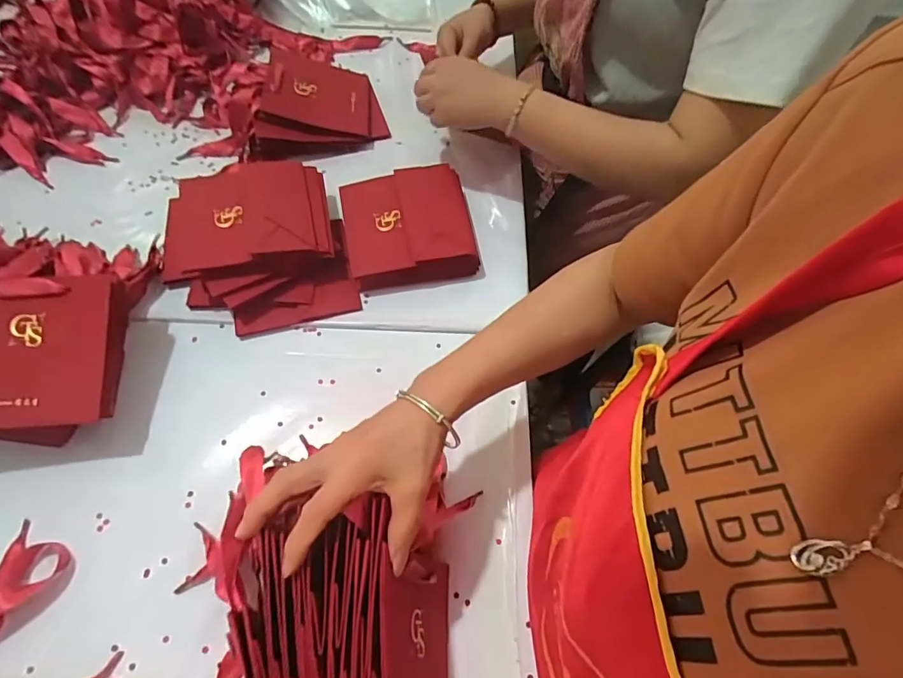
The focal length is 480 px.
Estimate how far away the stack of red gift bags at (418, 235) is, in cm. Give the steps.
Edges: (344, 237), (471, 219)
True size ≈ 15.3 cm
Size in pixels = √((471 − 344)² + (237 − 219)²) = 128 px
Distance = focal length × true size / size in pixels = 480 × 15.3 / 128 = 57.4 cm
